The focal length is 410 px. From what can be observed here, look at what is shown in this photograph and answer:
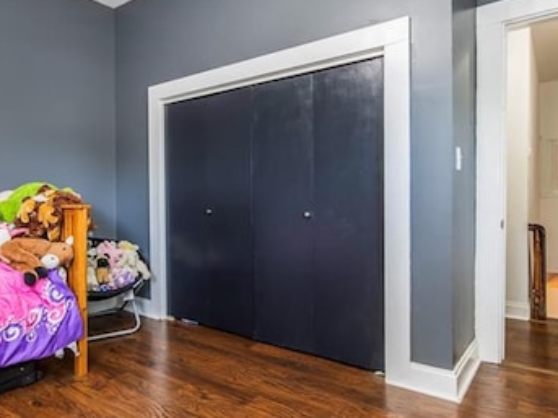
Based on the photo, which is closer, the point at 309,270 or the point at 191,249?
the point at 309,270

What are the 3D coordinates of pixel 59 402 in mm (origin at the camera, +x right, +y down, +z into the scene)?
(-1025, 889, 1850)

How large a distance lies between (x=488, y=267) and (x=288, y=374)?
1.29 metres

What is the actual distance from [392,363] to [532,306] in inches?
89.4

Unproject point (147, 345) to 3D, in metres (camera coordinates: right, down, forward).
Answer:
(-0.86, 0.87, 2.61)

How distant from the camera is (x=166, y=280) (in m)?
3.16

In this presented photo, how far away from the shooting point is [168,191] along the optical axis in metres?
3.13

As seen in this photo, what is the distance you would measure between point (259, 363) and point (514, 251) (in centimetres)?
247

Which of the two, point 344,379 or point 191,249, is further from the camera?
point 191,249

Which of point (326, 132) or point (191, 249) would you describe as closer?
point (326, 132)

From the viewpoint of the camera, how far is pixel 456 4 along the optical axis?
208 centimetres

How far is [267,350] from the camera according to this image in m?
2.60

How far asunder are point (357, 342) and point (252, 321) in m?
0.70

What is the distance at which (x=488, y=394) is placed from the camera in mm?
2180

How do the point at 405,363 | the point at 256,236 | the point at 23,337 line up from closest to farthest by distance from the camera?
the point at 23,337, the point at 405,363, the point at 256,236

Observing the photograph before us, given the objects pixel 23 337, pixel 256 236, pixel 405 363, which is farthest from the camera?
pixel 256 236

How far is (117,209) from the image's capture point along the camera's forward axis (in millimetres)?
3426

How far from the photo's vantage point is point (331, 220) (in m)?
2.40

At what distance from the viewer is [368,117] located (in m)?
2.25

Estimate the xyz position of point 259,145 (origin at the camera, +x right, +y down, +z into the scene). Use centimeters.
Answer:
(-15, -41, 263)

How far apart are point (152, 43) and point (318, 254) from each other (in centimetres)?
212

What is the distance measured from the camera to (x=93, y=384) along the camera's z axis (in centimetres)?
204

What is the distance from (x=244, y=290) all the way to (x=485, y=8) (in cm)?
220
